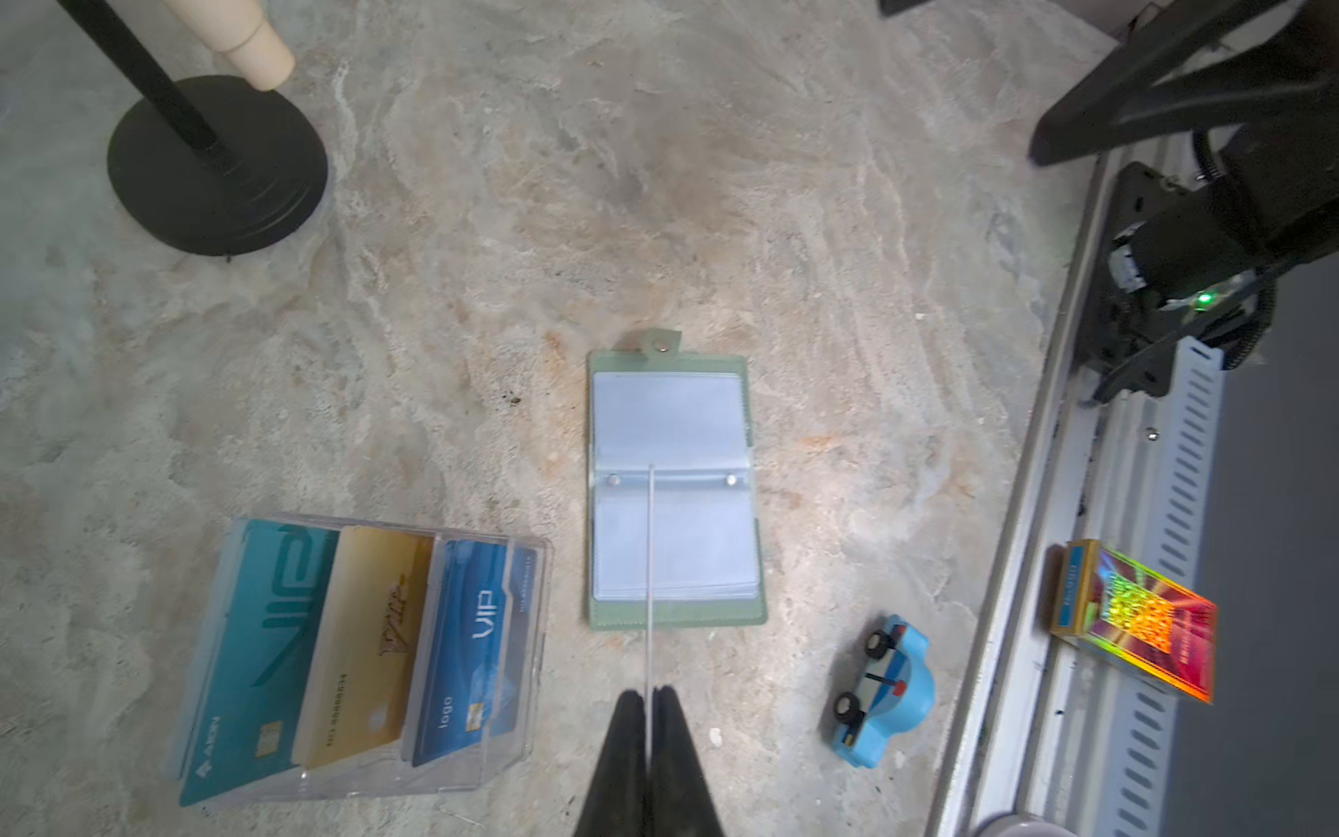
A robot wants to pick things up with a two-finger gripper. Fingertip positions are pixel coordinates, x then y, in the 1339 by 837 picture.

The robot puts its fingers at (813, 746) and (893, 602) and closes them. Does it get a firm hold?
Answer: No

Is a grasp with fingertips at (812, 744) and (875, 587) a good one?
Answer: No

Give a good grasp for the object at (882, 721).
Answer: [[840, 767], [910, 615]]

